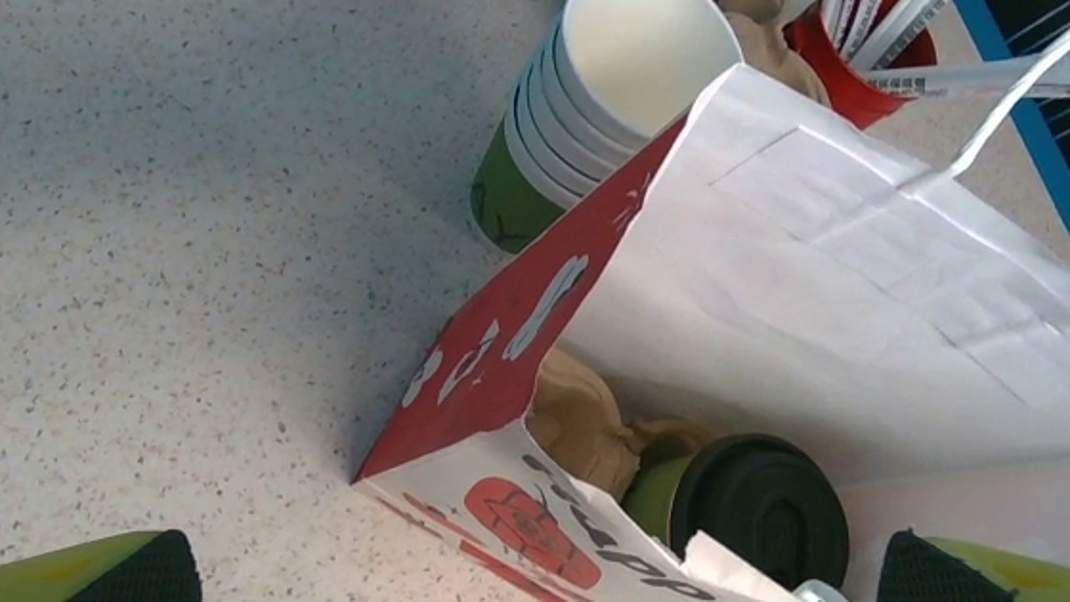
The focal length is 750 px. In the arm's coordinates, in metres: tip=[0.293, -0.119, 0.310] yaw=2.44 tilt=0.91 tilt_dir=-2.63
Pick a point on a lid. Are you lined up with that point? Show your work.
Lid: at (749, 492)
Going straight down, the gripper lands at: (287, 574)
Gap right in the picture ≈ 0.174 m
Gap up in the picture ≈ 0.034 m
Picture right, in the arm's axes = (cos(yaw), sin(yaw)) = (cos(2.44), sin(2.44)) = (-0.764, 0.645)
Picture up, in the arm's axes = (-sin(yaw), cos(yaw)) = (-0.645, -0.764)
Move = gap right × picture right + gap up × picture up = 0.174 × (-0.764, 0.645) + 0.034 × (-0.645, -0.764) = (-0.155, 0.086) m
Goal = tip + move = (0.293, -0.119) + (-0.155, 0.086) = (0.138, -0.033) m
Distance to move = √((-0.155)² + 0.086²) = 0.177 m
Lined up (within 0.02 m)? 0.177 ≥ 0.02, so no
